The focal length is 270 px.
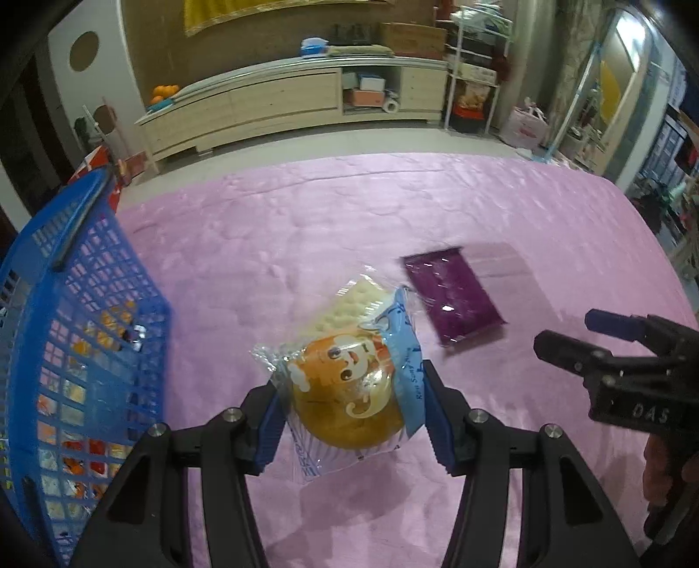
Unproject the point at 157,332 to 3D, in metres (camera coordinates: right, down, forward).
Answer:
(-0.149, 0.030, 0.163)

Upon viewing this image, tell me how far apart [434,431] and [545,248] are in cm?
22.6

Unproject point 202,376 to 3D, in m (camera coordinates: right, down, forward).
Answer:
(-0.100, 0.056, 0.152)

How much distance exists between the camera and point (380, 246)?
0.209m

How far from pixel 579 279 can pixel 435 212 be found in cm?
16.2

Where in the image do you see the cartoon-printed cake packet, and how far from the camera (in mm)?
(350, 389), 89 mm

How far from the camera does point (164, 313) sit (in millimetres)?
171

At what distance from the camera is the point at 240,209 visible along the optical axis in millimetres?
239

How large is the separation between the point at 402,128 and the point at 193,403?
151.3cm

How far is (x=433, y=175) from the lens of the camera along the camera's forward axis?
0.265m

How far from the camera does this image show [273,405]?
84mm

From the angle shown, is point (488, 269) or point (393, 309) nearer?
point (393, 309)

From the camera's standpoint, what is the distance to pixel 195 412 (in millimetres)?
138

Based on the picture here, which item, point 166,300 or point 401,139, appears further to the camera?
point 401,139

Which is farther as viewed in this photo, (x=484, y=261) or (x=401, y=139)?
(x=401, y=139)

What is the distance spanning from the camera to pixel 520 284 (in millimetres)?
188

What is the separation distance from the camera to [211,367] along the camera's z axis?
15.6 centimetres

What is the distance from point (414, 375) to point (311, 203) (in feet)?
0.634
